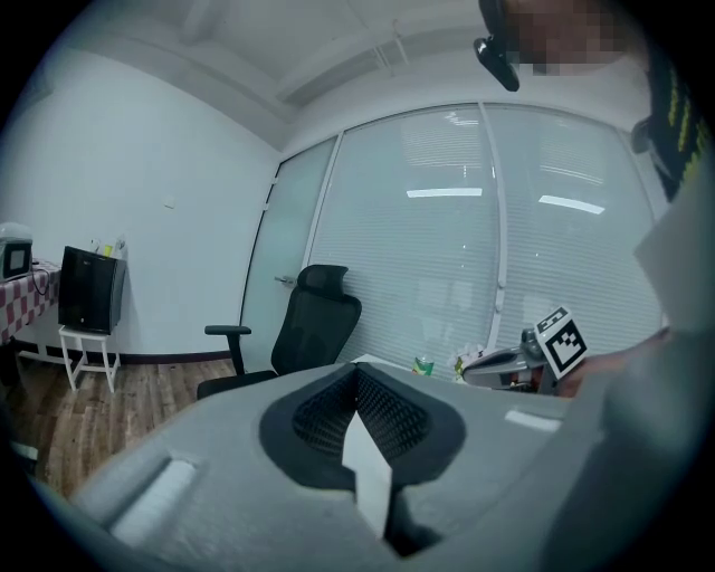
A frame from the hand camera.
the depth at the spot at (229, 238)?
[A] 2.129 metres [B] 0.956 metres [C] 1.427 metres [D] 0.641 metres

C

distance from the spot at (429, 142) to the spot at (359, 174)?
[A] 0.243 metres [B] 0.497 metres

B

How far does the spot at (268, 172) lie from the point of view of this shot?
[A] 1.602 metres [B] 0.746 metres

A

